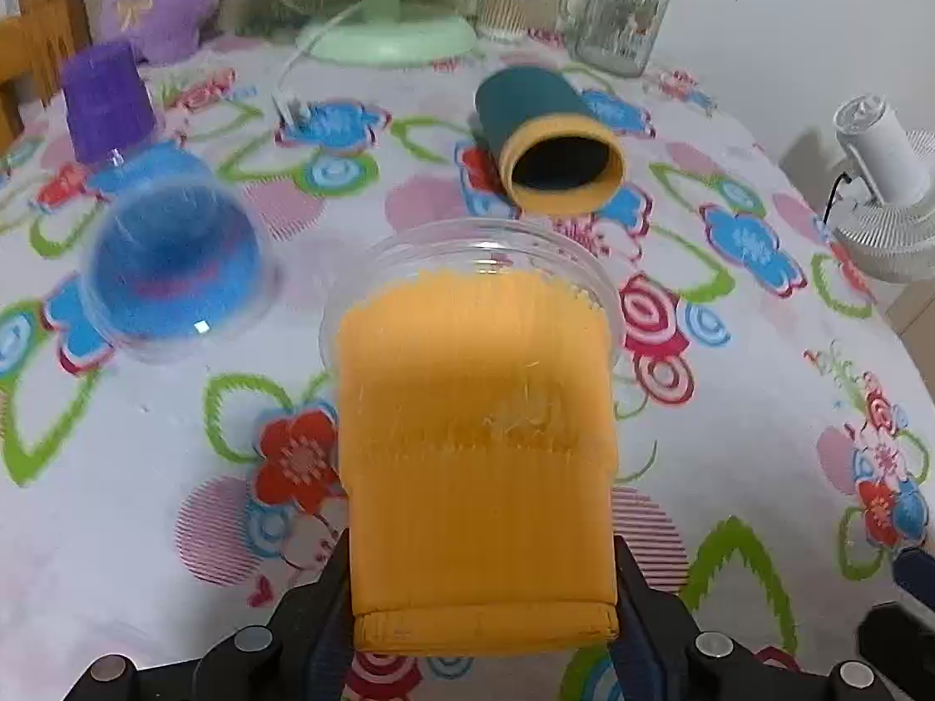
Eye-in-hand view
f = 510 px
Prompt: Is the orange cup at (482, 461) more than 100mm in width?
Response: No

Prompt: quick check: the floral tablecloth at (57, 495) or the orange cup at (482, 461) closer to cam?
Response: orange cup

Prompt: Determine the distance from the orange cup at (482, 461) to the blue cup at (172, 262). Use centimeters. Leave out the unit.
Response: 19.9

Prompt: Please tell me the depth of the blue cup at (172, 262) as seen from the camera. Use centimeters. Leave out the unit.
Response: 20.0

